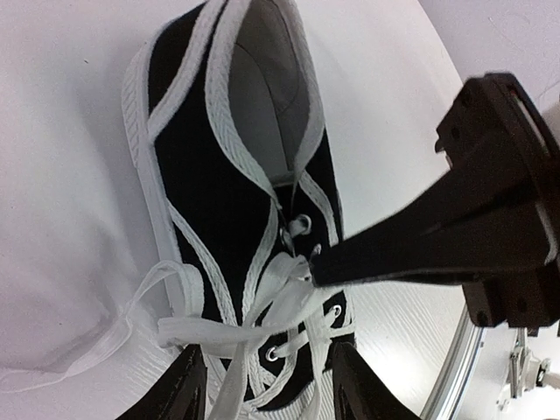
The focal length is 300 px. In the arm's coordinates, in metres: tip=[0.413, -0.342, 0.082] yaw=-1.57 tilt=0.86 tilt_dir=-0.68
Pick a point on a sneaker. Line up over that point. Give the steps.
Sneaker: at (228, 140)
Spot straight below the gripper: (193, 321)
Offset right in the image ≈ -0.017 m (measured parallel to the ground, though from here the point appears right of the landing spot)
Offset up in the image ≈ 0.074 m
Image right, in the arm's axes = (cos(yaw), sin(yaw)) = (cos(-1.57), sin(-1.57)) = (0.001, -1.000)
Image up, in the arm's axes = (-sin(yaw), cos(yaw)) = (1.000, 0.001)
Move = offset right × image right + offset up × image up = -0.017 × (0.001, -1.000) + 0.074 × (1.000, 0.001) = (0.074, 0.017) m
New position = tip + move = (0.413, -0.342) + (0.074, 0.017) = (0.487, -0.325) m
Distance to move = √(0.074² + 0.017²) = 0.076 m
Already lined up (within 0.02 m)? 0.076 ≥ 0.02, so no
